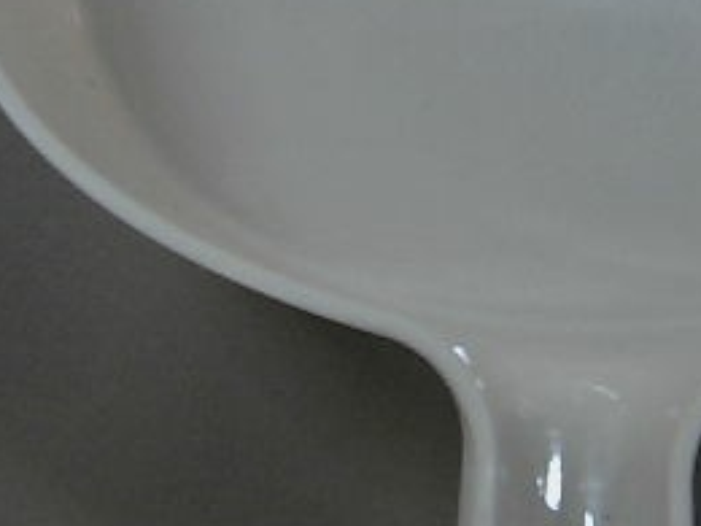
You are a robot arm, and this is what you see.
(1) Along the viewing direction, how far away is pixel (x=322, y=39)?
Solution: Approximately 0.243 m.
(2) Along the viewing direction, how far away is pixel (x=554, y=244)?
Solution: Approximately 0.235 m.
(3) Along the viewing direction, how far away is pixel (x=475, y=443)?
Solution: Approximately 0.171 m.
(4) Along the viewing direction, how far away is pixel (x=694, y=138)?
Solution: Approximately 0.238 m.
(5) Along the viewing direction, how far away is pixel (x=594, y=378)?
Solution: Approximately 0.183 m.
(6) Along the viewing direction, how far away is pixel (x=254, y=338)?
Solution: Approximately 0.234 m.
